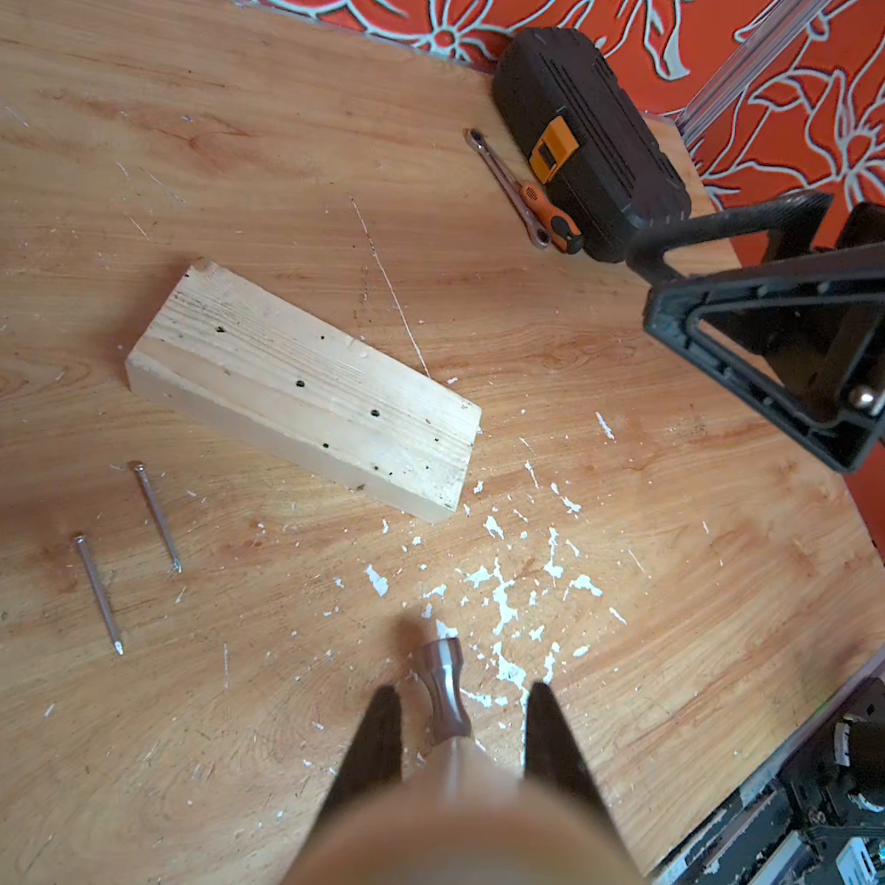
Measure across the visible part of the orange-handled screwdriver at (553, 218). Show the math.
Actual size ≈ 8.6 cm
Opposite edges: (528, 182), (577, 252)
Size in pixels = √((577 - 528)² + (252 - 182)²) = 85 px
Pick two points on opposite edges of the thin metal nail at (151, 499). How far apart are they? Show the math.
Actual size ≈ 6.3 cm
Opposite edges: (135, 461), (181, 570)
Size in pixels = √((181 - 135)² + (570 - 461)²) = 118 px
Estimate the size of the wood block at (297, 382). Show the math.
Actual size ≈ 20.1 cm
Opposite edges: (153, 319), (469, 458)
Size in pixels = √((469 - 153)² + (458 - 319)²) = 345 px
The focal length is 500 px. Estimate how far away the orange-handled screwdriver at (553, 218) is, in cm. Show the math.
Depth = focal length · actual size / size in pixels = 500 · 8.6 / 85 = 50.6 cm
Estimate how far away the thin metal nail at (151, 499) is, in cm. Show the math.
Depth = focal length · actual size / size in pixels = 500 · 6.3 / 118 = 26.7 cm
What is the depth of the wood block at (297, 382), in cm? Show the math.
Depth = focal length · actual size / size in pixels = 500 · 20.1 / 345 = 29.1 cm
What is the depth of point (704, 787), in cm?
38.3
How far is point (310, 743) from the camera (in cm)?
27.4
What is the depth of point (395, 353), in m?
0.390
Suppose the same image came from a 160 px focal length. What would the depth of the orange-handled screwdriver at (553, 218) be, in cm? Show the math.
Depth = focal length · actual size / size in pixels = 160 · 8.6 / 85 = 16.2 cm
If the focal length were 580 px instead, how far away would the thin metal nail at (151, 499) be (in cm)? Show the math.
Depth = focal length · actual size / size in pixels = 580 · 6.3 / 118 = 31.0 cm
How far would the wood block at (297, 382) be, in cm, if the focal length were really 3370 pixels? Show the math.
Depth = focal length · actual size / size in pixels = 3370 · 20.1 / 345 = 196.3 cm
